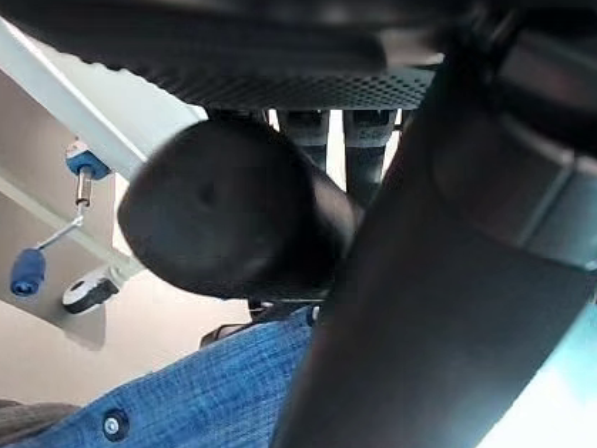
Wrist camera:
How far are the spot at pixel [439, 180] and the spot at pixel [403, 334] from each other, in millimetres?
25
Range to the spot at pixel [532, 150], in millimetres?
53
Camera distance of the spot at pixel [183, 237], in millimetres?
97
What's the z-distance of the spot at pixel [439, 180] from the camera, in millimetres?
61
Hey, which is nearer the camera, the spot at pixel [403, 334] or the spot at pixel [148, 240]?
spot at pixel [403, 334]
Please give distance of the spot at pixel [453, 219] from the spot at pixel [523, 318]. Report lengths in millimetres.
18
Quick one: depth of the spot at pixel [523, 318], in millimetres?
61
